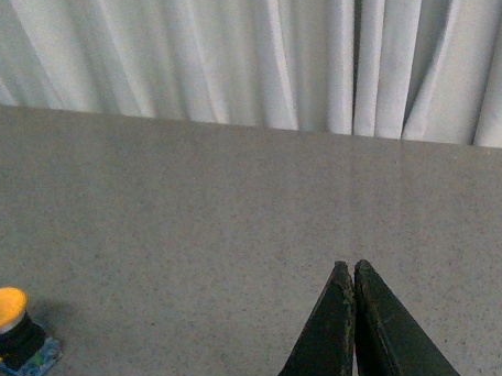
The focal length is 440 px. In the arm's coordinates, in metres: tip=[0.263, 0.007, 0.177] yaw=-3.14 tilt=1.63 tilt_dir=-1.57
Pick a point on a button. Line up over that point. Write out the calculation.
Button: at (7, 330)
Going straight down, the gripper lands: below the picture
Gap right in the picture ≈ -0.231 m
Gap up in the picture ≈ 0.142 m
Picture right, in the arm's axes = (cos(yaw), sin(yaw)) = (cos(-3.14), sin(-3.14)) = (-1.000, -0.002)
Picture up, in the arm's axes = (-sin(yaw), cos(yaw)) = (0.002, -1.000)
Move = gap right · picture right + gap up · picture up = -0.231 · (-1.000, -0.002) + 0.142 · (0.002, -1.000) = (0.231, -0.142) m
Goal = tip + move = (0.263, 0.007) + (0.231, -0.142) = (0.494, -0.135) m
Length of the move = √(0.231² + (-0.142)²) = 0.271 m
Already lined up (within 0.02 m)? 0.271 ≥ 0.02, so no
